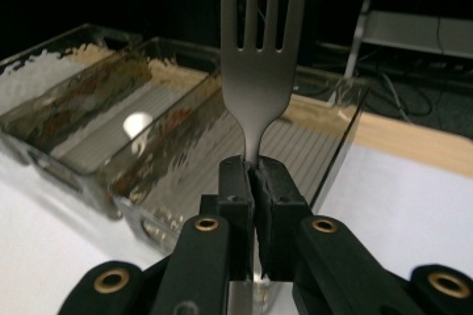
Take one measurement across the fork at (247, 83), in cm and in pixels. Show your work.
True size ≈ 2.3 cm
Opposite edges: (222, 83), (292, 83)
Size in pixels = 292 − 222 = 70 px
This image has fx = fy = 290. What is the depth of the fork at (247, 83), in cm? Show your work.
Distance from the camera = focal length × true size / size in pixels = 290 × 2.3 / 70 = 9.5 cm
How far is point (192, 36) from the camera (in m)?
1.468
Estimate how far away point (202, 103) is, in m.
0.332
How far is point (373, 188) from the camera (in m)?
0.305
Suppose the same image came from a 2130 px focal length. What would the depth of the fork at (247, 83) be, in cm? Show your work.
Distance from the camera = focal length × true size / size in pixels = 2130 × 2.3 / 70 = 70.0 cm
